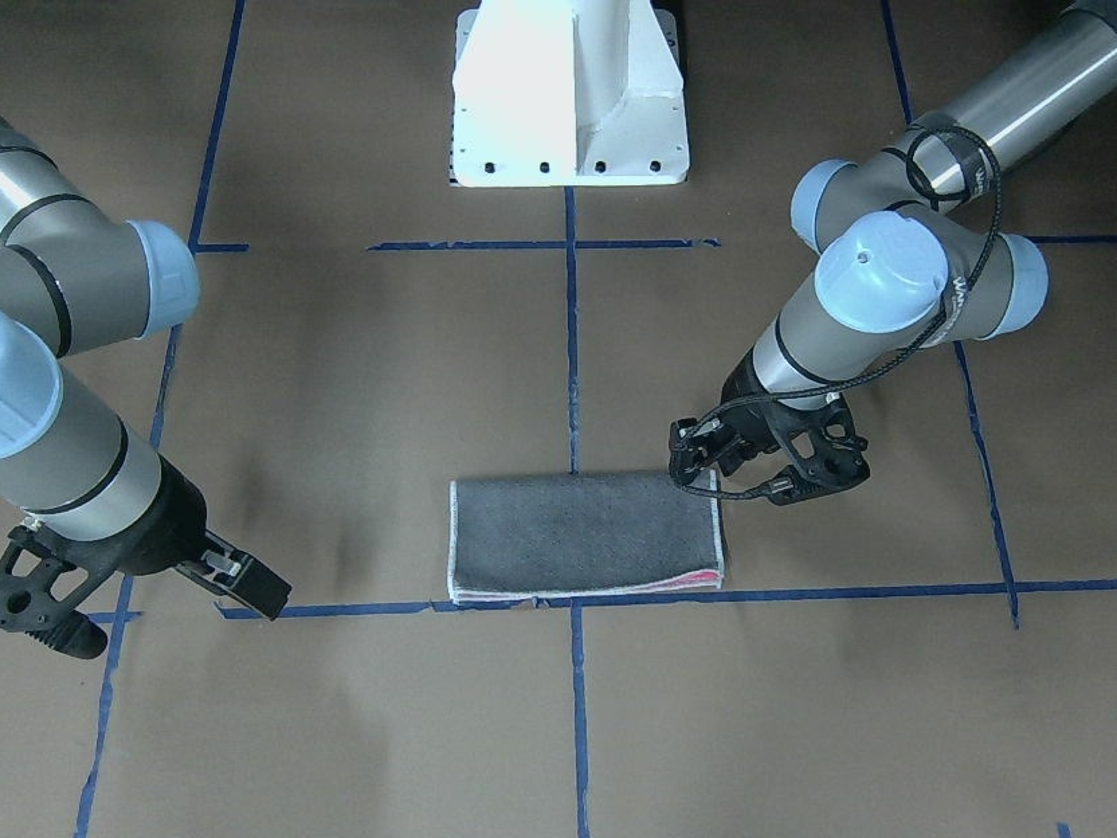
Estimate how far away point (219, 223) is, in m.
0.982
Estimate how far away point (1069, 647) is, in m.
0.839
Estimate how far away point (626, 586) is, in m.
0.834
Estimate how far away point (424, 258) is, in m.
0.977
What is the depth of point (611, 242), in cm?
100.4
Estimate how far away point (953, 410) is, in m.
0.933
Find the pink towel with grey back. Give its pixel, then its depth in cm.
(513, 537), 84.6 cm
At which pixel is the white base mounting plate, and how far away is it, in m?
(545, 91), 0.999 m
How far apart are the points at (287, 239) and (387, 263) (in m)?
0.110
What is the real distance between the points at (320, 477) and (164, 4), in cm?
67.8
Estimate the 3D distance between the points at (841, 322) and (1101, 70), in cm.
35.7
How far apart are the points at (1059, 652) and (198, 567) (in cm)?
71.8
